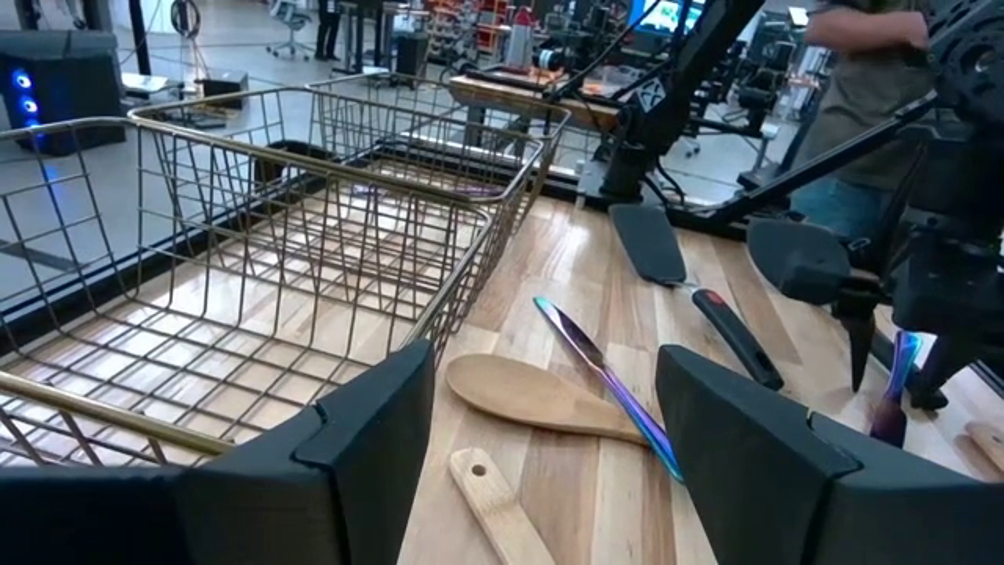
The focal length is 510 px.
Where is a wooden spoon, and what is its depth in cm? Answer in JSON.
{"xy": [510, 390], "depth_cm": 35.8}
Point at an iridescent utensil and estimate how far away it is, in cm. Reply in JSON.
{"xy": [576, 339], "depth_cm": 42.5}
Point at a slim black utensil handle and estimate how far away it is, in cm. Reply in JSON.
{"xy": [709, 303], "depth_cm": 48.1}
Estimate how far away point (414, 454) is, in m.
0.088
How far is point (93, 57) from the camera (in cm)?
290.3
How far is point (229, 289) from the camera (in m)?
0.416
